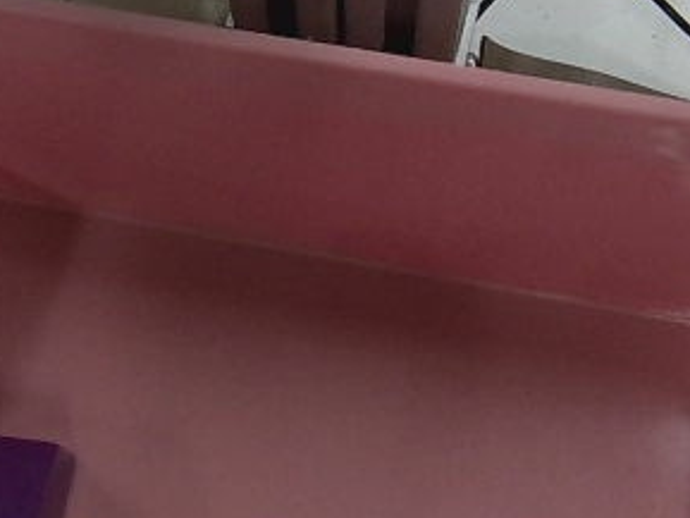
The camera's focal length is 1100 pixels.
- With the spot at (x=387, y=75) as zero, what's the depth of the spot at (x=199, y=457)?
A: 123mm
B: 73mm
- B
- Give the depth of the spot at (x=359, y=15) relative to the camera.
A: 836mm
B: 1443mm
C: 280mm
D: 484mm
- C
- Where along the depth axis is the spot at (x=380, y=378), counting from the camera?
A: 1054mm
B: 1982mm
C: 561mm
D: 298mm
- D
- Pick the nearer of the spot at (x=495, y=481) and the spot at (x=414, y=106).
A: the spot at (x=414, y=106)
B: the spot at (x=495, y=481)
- A
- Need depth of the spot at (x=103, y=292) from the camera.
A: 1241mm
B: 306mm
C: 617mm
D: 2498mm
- B
